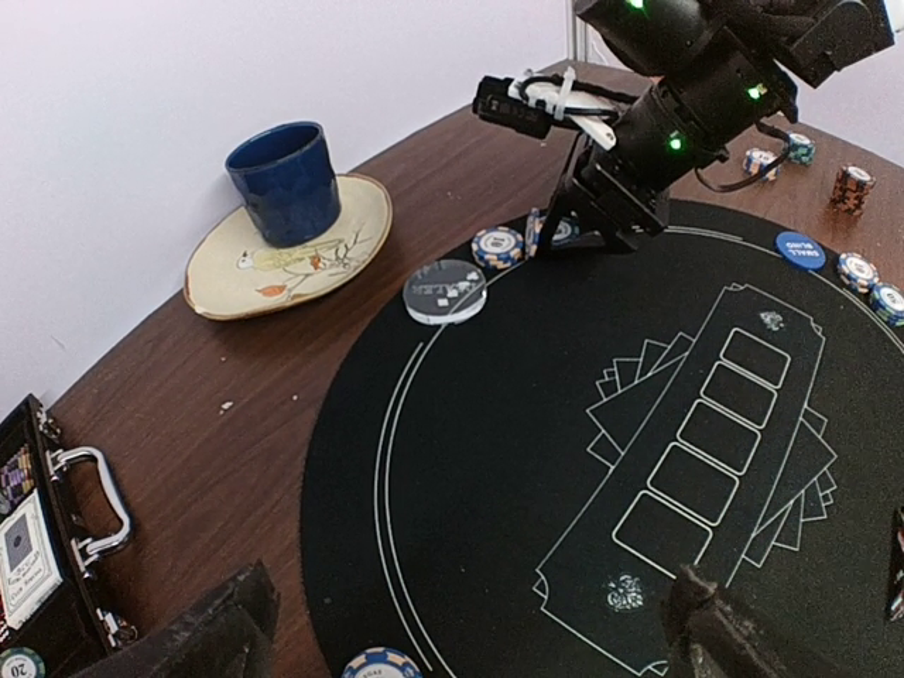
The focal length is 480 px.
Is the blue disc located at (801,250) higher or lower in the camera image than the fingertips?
In the camera image, the blue disc located at (801,250) appears higher than the fingertips.
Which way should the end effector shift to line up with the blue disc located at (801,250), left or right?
Right, judging by the image.
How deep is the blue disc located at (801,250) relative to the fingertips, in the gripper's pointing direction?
About 10.9 in, forward only.
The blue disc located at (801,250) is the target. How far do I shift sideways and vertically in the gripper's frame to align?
Move the gripper 11.1 in to the right and 1.2 in up.
